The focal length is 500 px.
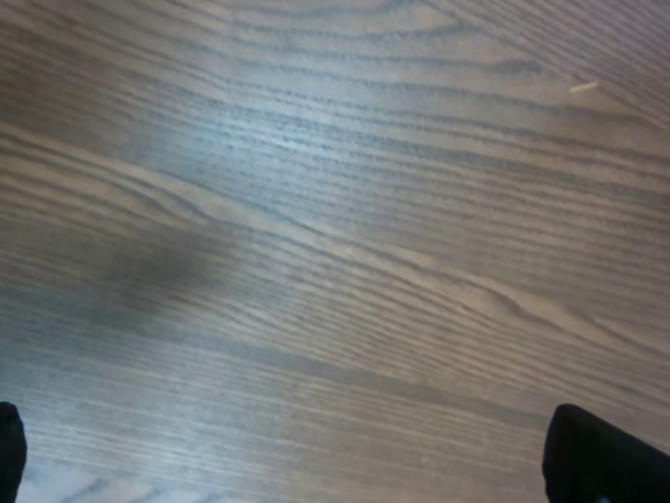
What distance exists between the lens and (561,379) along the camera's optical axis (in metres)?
0.337

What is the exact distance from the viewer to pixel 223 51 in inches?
8.82

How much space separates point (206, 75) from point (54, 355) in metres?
0.151

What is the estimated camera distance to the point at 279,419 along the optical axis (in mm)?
274

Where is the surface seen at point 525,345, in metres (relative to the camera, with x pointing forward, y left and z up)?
(0.321, -0.116, -0.058)

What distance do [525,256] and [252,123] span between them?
0.178 metres

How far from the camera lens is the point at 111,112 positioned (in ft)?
0.698

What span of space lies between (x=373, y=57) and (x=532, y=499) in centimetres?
30.6

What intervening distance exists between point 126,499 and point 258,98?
220 mm

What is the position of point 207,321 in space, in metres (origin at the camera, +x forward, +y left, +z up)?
(0.248, 0.065, -0.036)

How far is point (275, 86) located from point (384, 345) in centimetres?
15.2

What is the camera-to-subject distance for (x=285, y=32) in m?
0.232

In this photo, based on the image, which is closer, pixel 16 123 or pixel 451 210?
pixel 16 123

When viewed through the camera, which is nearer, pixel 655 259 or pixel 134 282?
pixel 134 282

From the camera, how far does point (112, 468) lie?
0.247 metres

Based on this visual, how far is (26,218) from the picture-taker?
0.687 ft

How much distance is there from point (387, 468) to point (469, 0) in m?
0.265

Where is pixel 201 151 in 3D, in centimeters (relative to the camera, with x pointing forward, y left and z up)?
(23.0, 6.3, 4.7)

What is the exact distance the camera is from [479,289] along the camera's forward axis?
30.0cm

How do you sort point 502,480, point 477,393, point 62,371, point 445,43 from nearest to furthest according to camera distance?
point 62,371 → point 445,43 → point 477,393 → point 502,480

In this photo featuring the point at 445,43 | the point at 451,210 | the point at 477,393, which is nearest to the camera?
the point at 445,43

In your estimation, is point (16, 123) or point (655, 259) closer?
point (16, 123)

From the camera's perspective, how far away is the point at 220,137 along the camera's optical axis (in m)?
0.232
